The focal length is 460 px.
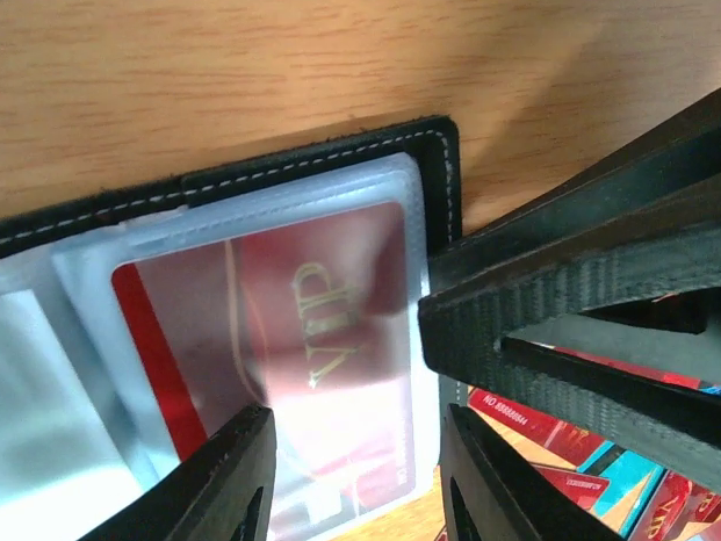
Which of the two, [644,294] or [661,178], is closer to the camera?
[644,294]

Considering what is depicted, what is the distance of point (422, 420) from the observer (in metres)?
0.114

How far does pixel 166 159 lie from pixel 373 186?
0.037 metres

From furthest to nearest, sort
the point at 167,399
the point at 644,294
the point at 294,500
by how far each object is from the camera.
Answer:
the point at 294,500
the point at 167,399
the point at 644,294

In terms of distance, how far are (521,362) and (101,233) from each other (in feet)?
0.249

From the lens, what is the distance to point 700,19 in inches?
4.66

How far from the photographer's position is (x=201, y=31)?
0.074 metres

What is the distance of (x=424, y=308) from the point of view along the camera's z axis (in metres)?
0.088

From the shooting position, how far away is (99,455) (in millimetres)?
87

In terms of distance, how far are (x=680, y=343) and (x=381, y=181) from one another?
0.076 meters

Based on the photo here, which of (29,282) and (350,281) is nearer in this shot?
(29,282)

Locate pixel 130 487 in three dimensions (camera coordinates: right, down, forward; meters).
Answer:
(-0.047, 0.044, 0.092)

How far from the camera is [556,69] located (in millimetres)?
106

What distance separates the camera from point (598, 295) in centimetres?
6.9

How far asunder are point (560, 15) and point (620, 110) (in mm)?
34

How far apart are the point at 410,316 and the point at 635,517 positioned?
0.222 meters

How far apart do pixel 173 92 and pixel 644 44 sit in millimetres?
113

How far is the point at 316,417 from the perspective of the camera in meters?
0.101

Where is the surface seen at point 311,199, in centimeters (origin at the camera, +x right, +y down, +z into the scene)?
(-0.9, -1.3, 8.3)

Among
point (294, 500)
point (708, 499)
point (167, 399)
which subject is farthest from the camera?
point (708, 499)

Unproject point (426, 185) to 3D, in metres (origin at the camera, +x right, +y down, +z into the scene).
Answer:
(0.014, -0.019, 0.100)

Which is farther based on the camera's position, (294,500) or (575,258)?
(294,500)

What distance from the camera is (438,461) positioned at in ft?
0.405
